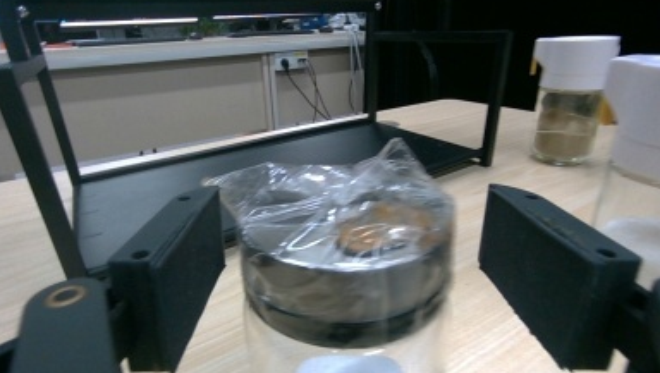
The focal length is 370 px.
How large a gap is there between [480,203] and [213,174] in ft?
0.85

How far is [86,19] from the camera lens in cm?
32.9

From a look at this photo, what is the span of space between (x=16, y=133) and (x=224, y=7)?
0.902 ft

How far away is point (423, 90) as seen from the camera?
63.60 inches

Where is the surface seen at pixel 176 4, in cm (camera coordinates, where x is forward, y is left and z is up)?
(36.5, 15.4, 18.2)

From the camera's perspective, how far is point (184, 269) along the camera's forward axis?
0.07 m

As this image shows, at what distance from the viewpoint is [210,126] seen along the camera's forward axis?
1.67 m

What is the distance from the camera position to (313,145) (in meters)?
0.46

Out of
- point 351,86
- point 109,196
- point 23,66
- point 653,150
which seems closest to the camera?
point 653,150

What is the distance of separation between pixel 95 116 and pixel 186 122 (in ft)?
1.12

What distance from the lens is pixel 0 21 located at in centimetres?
21.4

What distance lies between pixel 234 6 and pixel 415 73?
134.7 cm

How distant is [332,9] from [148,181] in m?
0.30

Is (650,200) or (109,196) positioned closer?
(650,200)

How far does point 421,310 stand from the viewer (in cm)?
8.3

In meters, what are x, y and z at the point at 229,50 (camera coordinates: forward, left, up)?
(1.569, 0.428, 0.579)

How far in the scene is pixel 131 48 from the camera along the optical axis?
4.557ft

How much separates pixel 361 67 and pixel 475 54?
24.84 inches

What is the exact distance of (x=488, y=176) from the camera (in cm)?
38.6

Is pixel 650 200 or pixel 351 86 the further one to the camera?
pixel 351 86

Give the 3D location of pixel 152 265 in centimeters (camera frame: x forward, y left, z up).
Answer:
(6.3, 3.0, -1.3)

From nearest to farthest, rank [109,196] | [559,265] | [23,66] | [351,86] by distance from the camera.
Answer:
[559,265] < [23,66] < [109,196] < [351,86]
